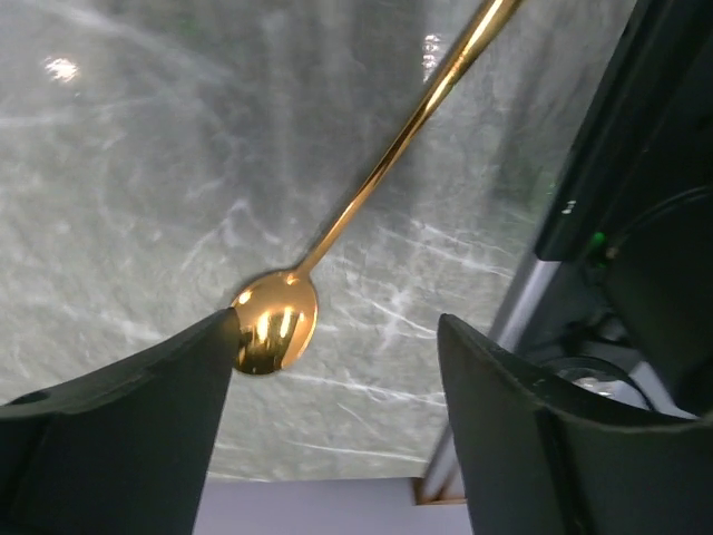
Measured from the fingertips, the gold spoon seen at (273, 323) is 5.1 cm away.
